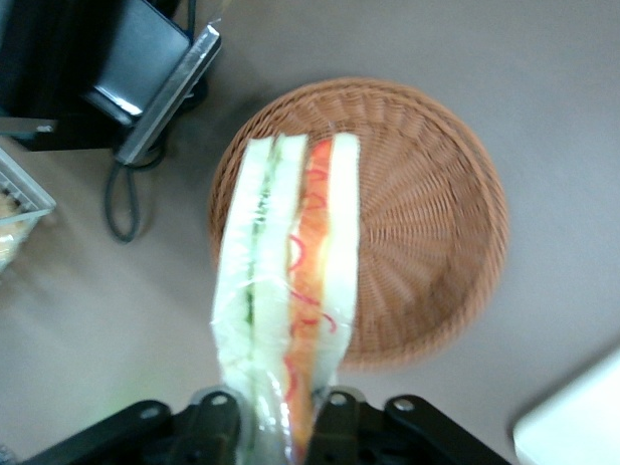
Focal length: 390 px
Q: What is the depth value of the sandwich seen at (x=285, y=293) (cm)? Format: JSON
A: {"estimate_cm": 12.9}
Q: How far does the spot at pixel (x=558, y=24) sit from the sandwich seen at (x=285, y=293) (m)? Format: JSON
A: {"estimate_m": 0.375}
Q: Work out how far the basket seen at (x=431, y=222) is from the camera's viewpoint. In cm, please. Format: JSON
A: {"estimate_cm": 40.4}
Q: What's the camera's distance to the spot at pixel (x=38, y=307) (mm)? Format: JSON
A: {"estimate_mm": 555}
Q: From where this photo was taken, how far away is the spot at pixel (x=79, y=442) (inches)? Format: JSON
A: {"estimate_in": 3.7}
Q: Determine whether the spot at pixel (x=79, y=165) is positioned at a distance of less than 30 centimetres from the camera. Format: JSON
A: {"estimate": false}
